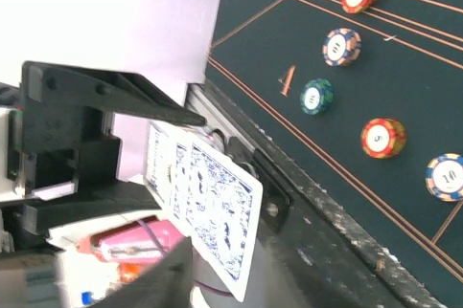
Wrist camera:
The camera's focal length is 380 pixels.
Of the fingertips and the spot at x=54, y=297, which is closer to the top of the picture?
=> The fingertips.
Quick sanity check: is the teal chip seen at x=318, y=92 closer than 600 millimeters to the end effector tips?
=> Yes.
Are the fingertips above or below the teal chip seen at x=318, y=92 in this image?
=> Below.
